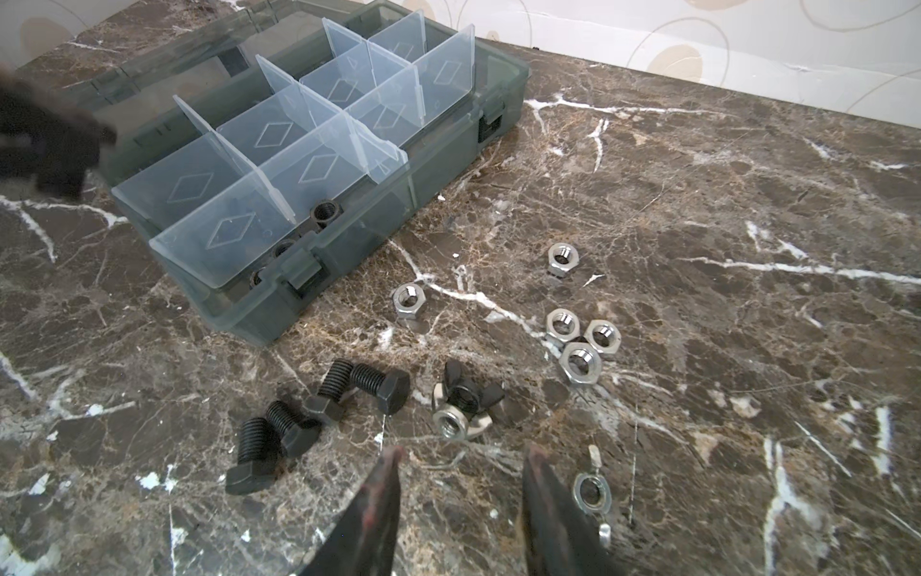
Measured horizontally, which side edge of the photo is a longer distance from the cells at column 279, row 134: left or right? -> Right.
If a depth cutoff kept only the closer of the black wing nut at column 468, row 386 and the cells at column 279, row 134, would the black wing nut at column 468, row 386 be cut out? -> No.
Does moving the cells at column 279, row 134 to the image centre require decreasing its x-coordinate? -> No.
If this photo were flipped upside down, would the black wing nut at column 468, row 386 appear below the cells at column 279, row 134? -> No.
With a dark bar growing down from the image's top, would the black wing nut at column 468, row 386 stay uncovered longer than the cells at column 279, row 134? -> Yes.
